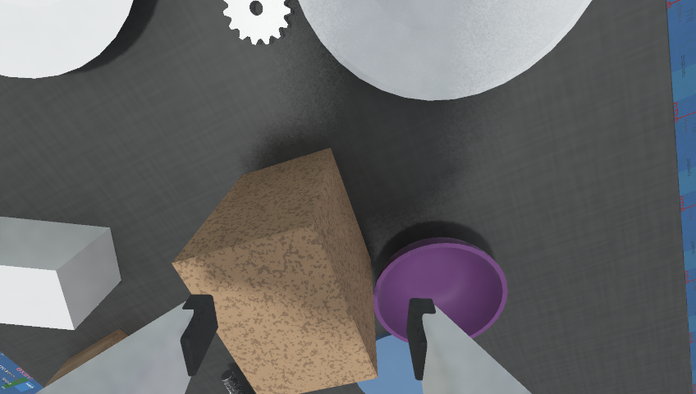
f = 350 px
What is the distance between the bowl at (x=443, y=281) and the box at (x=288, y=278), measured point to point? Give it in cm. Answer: approx. 14.6 centimetres
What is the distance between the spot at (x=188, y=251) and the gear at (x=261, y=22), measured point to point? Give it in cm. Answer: approx. 11.7 centimetres
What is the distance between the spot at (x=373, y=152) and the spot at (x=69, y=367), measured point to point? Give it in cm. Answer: approx. 29.2 centimetres
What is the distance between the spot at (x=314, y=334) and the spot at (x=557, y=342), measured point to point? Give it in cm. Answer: approx. 22.6 centimetres
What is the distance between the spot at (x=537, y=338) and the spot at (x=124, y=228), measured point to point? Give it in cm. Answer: approx. 31.7 centimetres
